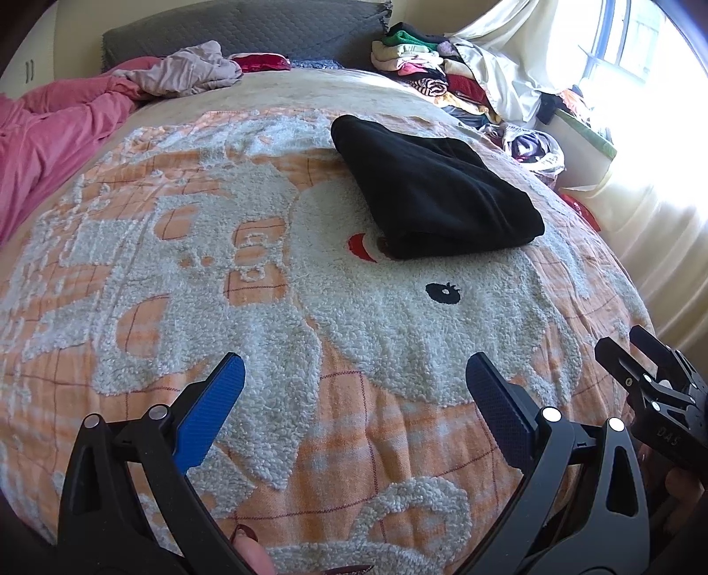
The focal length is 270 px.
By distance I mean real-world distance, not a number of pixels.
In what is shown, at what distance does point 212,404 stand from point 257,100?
0.776 metres

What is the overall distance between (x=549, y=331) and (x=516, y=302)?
44 millimetres

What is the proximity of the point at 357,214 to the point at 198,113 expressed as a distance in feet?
1.897

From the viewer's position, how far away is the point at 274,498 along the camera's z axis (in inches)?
4.01

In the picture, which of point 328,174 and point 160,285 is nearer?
point 160,285

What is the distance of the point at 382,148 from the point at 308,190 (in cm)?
9.3

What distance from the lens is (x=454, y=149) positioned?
1.098 feet

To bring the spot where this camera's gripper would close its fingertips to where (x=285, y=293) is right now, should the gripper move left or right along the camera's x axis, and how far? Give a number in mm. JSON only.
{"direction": "left", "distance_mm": 47}

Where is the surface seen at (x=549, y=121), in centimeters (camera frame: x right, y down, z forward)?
(133.3, -108.9, 125.1)

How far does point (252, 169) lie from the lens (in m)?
0.303

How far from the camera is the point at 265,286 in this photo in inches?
7.44

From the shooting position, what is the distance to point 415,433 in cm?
13.8

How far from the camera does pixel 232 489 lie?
99 millimetres

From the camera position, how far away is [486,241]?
0.241 m

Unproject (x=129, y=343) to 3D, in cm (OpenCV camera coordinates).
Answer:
(-15.2, 4.2, 13.6)

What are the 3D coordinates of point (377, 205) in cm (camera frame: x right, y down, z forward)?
(2.2, -6.8, 23.7)

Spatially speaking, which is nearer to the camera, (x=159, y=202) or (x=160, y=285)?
(x=160, y=285)

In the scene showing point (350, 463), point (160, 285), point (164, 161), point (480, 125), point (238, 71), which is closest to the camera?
point (350, 463)

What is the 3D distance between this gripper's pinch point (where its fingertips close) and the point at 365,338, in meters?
0.041

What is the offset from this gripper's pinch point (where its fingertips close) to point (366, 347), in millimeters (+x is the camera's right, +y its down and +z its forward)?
(9, 6, 35)

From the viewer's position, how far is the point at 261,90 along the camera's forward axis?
2.334 feet

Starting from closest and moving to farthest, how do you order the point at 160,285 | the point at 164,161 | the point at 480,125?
the point at 160,285 < the point at 164,161 < the point at 480,125

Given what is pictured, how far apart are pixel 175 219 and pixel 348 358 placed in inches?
8.56

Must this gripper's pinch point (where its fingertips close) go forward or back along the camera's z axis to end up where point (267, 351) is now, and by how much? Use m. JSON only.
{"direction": "forward", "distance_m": 0.022}

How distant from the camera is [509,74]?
118.9 centimetres

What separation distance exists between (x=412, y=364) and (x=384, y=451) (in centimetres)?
5.8

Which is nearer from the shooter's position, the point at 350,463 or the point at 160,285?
the point at 350,463
